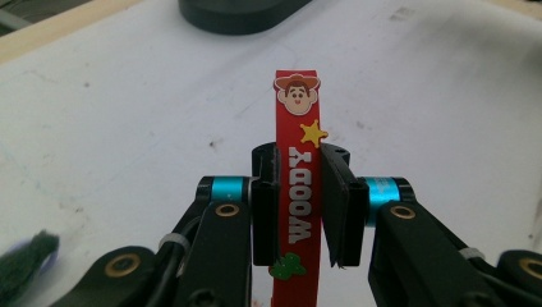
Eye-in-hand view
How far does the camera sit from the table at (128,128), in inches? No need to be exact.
10 inches
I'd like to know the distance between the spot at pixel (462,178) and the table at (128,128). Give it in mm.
309 millimetres
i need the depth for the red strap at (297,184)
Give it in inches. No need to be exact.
4 inches
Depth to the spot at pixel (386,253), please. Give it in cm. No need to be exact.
7 centimetres
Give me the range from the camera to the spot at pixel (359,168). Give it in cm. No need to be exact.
25 centimetres
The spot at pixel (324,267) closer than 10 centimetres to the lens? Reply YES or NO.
NO
